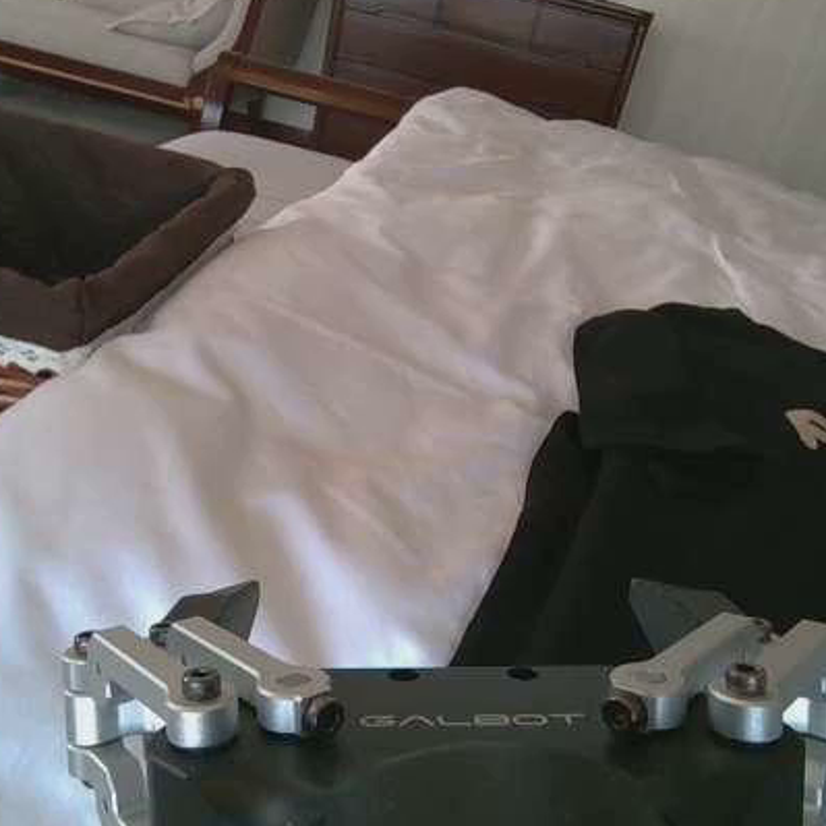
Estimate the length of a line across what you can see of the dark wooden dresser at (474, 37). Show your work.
Actual size: about 109.2 cm
Edges: (335, 7), (632, 73)
Size in the image = sqrt((632 - 335)^2 + (73 - 7)^2) = 304 px
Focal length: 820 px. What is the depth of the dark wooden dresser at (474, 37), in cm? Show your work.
Distance = focal length * actual size / size in the image = 820 * 109.2 / 304 = 294.6 cm
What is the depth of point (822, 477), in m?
0.478
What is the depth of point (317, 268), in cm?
54.8
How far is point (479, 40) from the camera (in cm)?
291.3
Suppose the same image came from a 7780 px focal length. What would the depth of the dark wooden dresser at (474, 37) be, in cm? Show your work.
Distance = focal length * actual size / size in the image = 7780 * 109.2 / 304 = 2794.7 cm
